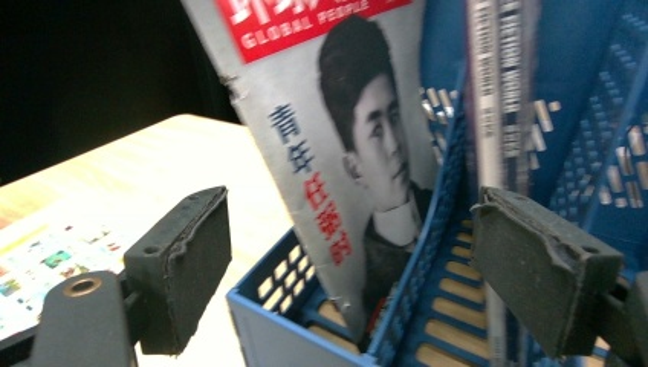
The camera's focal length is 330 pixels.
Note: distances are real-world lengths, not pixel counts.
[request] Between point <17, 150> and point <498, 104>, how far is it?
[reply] 63.0 inches
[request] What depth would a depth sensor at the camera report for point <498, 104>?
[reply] 4.4 inches
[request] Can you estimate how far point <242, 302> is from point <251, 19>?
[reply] 5.6 inches
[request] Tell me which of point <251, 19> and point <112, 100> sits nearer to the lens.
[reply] point <251, 19>
